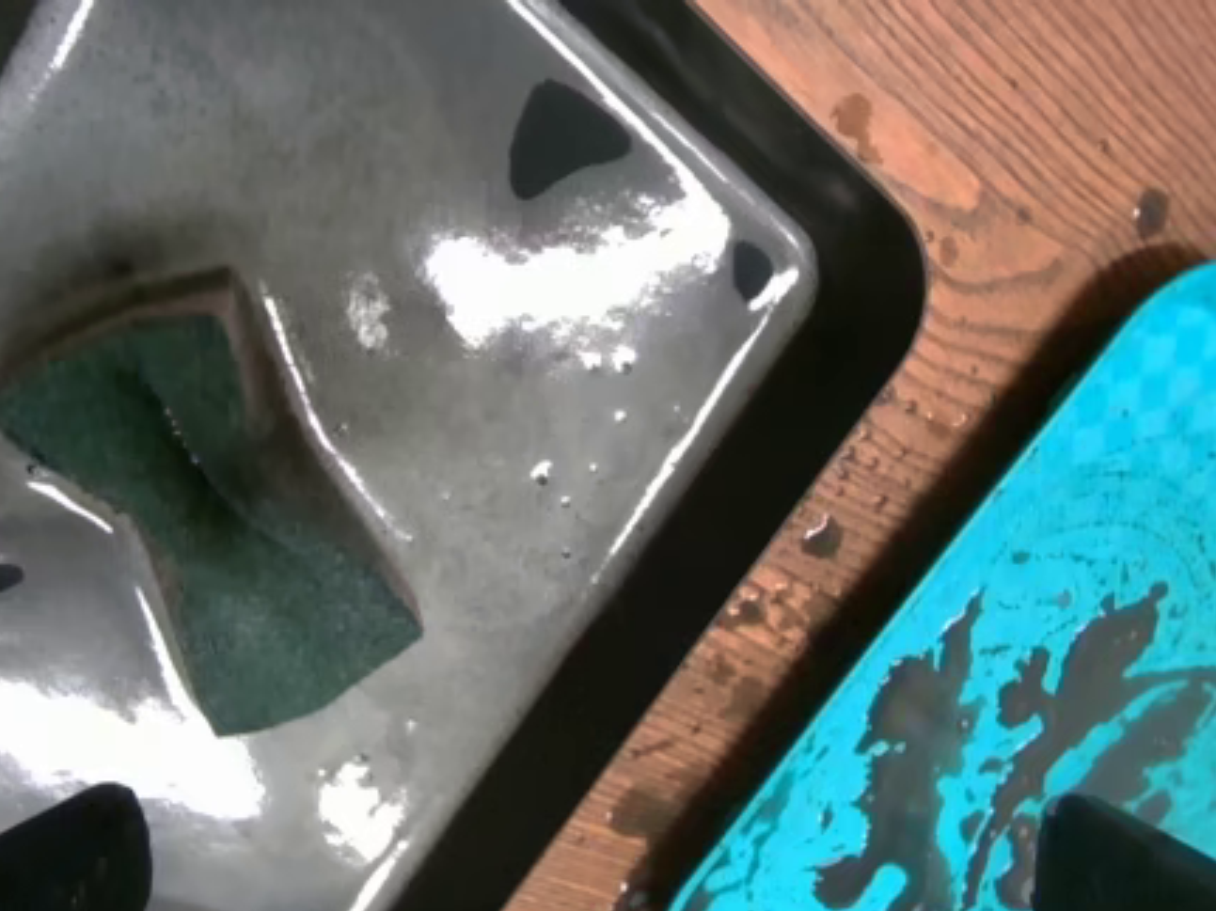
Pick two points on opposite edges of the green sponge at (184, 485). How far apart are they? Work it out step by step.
True span ~ 8.8 cm
Edges: (82, 342), (335, 695)
Span in the image = sqrt((335 - 82)**2 + (695 - 342)**2) = 434 px
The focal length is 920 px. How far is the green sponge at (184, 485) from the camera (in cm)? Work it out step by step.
Depth = focal length * true span / span in the image = 920 * 8.8 / 434 = 18.7 cm
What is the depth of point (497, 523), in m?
0.231
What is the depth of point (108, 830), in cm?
8.7
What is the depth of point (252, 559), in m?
0.186
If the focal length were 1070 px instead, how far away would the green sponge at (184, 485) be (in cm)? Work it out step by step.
Depth = focal length * true span / span in the image = 1070 * 8.8 / 434 = 21.7 cm
